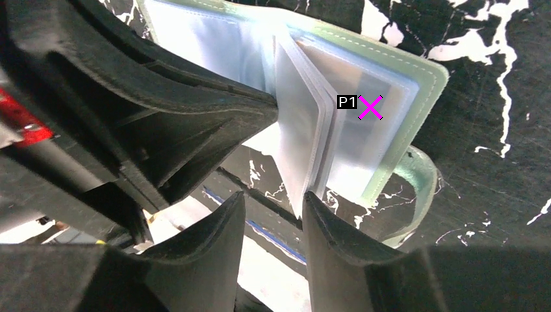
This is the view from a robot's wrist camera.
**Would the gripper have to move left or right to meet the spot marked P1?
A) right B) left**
A

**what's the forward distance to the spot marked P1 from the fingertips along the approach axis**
1.5 centimeters.

